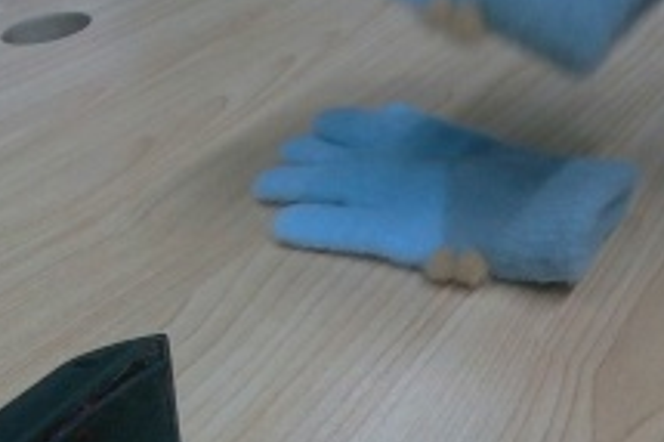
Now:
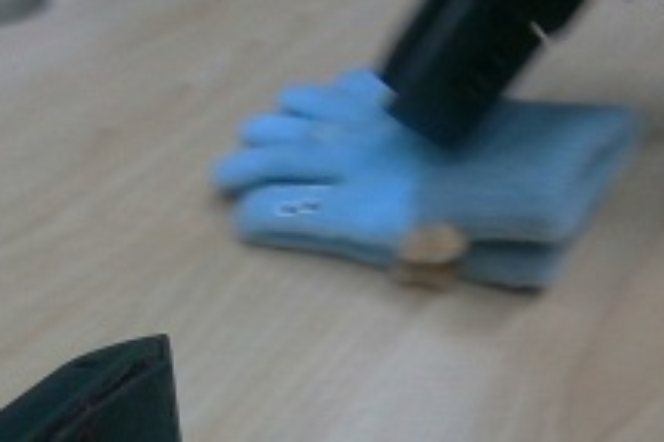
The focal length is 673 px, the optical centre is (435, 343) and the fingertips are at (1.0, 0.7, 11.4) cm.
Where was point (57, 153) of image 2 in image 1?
[101, 159]
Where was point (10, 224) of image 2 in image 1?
[59, 225]
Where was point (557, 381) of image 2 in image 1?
[587, 375]
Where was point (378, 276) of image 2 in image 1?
[412, 276]
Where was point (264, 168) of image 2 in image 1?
[298, 188]
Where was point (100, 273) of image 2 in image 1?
[144, 272]
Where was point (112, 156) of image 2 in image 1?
[154, 162]
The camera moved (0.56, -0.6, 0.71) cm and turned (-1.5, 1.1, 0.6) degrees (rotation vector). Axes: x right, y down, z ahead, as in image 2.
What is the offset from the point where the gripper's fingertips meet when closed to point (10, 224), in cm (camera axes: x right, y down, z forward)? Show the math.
Same point in image 1: (59, 225)
Lens distortion: small
Corrected for the turn = (59, 225) rotated by (1.5, -1.1, -0.6) degrees = (39, 209)
Disparity in x = 39 - 10 = 29 px
Pixels from centre = 39 - 435 = -396 px
Depth = (focal length × move right - pixels from centre × move ahead) / disparity = (673 × 0.56 - (-396) × 0.71) / 29 = (376.88 - (-281.16)) / 29 = 658.04 / 29 = 22.7 cm
Right of the camera ≈ -14.5 cm
Down from the camera ≈ -4.1 cm
Offset = (right, down, depth) - fingertips = (-14.5, -4.1, 22.7) - (1.0, 0.7, 11.4) = (-15.5, -4.8, 11.3) cm
Between the fingers? no
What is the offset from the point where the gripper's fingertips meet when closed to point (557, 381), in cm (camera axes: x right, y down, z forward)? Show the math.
Same point in image 1: (587, 375)
Lens distortion: small
Corrected for the turn = (587, 375) rotated by (1.5, -1.1, -0.6) degrees = (574, 356)
Disparity in y = 356 - 381 = -25 px
Pixels from centre = 356 - 343 = 13 px
Depth = (focal length × move down - pixels from centre × move ahead) / disparity = (673 × (-0.6) - 13 × 0.71) / (-25) = (-403.8 - 9.23) / (-25) = -413.03 / (-25) = 16.5 cm
Right of the camera = (x - centre x) × depth / focal length = (557 - 435) × 16.5 / 673 = 3.0 cm
Down from the camera = (y - centre y) × depth / focal length = (381 - 343) × 16.5 / 673 = 0.9 cm
Offset = (right, down, depth) - fingertips = (3.0, 0.9, 16.5) - (1.0, 0.7, 11.4) = (2.0, 0.2, 5.1) cm
Between the fingers? no
